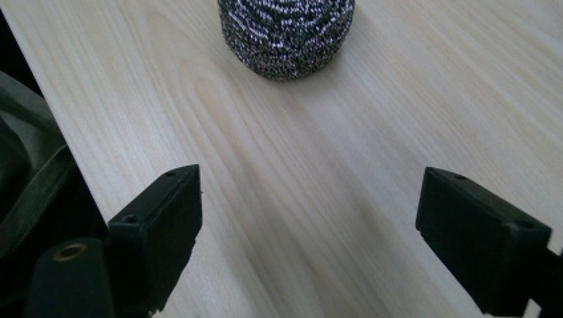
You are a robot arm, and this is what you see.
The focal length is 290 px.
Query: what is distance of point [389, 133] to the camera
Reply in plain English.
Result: 0.135 meters from the camera.
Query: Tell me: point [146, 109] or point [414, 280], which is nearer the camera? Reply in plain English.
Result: Point [414, 280], it seems.
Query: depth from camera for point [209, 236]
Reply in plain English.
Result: It's about 0.129 meters away.
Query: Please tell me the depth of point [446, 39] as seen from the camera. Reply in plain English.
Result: Around 0.145 meters.
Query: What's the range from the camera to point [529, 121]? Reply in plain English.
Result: Estimated at 0.133 meters.
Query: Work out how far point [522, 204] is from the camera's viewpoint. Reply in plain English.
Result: Around 0.124 meters.
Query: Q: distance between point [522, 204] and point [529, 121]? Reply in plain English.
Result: The distance is about 0.040 meters.
